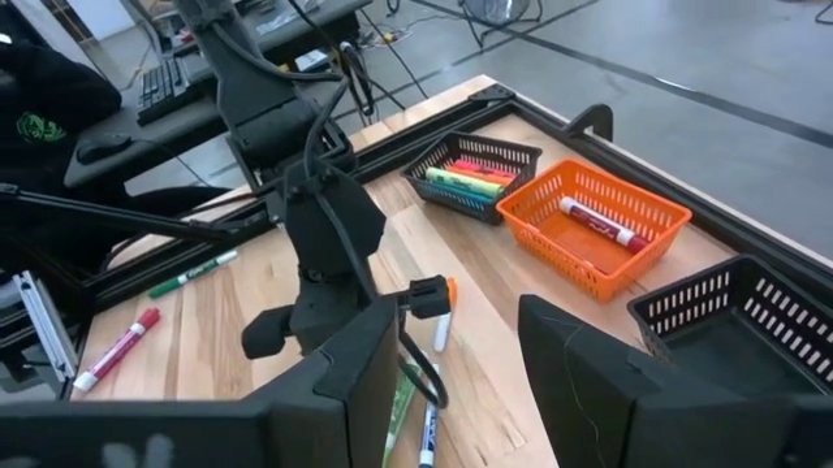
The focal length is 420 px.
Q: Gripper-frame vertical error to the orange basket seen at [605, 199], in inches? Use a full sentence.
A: The gripper's vertical error to the orange basket seen at [605, 199], expressed in its own frame, is 2.7 in down.
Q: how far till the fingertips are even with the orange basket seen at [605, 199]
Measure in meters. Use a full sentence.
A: Along where the gripper points, the separation between its tips and the orange basket seen at [605, 199] is 0.350 m.
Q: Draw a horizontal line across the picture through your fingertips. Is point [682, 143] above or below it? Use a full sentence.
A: Point [682, 143] appears above the fingertips in the picture.
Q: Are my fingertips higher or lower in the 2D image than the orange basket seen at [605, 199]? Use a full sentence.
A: The fingertips are lower in the 2D image.
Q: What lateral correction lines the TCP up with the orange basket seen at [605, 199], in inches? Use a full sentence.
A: Seen from the wrist camera, the orange basket seen at [605, 199] is offset from the fingertips by 7.7 in right.
